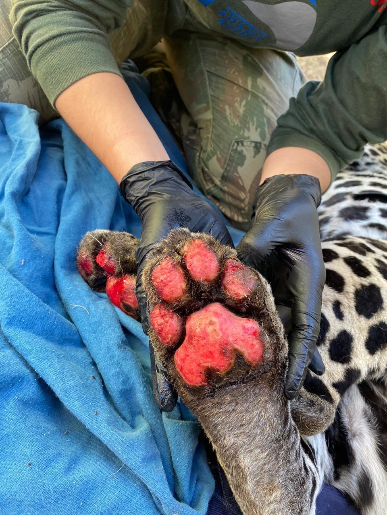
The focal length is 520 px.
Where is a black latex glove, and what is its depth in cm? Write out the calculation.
Pixel: (157, 220)
Opposite edges: (161, 408), (167, 161)
Span in the image = √((167 - 161)² + (408 - 161)²) = 247 px
Physical span ≈ 22.0 cm
Distance from the camera = focal length · physical span / span in the image = 520 · 22.0 / 247 = 46.3 cm
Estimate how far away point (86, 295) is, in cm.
47.4
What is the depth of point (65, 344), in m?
0.44
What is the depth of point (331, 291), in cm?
50.2
